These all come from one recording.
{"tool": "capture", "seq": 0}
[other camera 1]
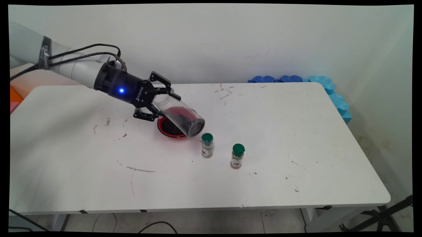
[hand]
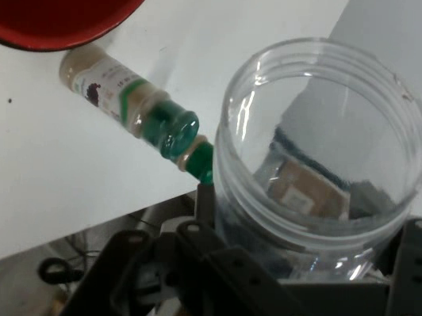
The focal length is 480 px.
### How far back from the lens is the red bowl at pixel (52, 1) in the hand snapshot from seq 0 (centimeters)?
Its depth is about 25.5 centimetres.

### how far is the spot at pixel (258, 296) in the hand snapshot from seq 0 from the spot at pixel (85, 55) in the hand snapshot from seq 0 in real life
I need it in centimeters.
About 27.4 centimetres.

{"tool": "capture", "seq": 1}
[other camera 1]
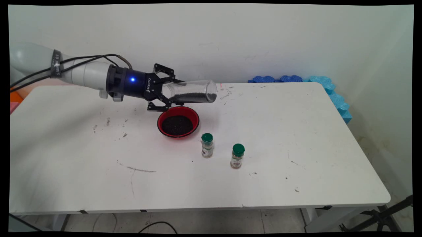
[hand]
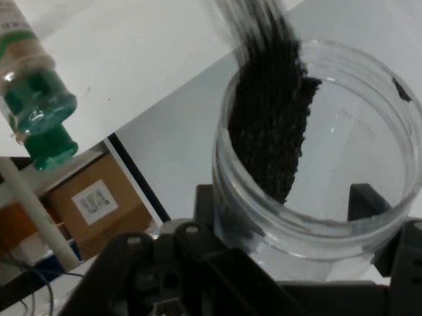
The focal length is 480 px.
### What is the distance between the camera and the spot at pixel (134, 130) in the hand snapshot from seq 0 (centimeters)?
I'd estimate 32.4 centimetres.

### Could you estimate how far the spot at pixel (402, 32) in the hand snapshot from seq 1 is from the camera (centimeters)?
105.6 centimetres.

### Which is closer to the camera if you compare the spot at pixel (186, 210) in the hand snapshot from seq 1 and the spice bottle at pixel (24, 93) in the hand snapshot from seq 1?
The spice bottle at pixel (24, 93) in the hand snapshot from seq 1, I think.

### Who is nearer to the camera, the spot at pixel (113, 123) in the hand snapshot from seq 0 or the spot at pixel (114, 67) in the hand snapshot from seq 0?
The spot at pixel (114, 67) in the hand snapshot from seq 0.

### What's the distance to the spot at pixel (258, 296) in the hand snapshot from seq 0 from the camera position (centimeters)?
It's about 10.0 centimetres away.

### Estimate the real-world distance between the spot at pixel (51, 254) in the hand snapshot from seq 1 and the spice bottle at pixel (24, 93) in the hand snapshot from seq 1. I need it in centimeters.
Estimated: 108.9 centimetres.

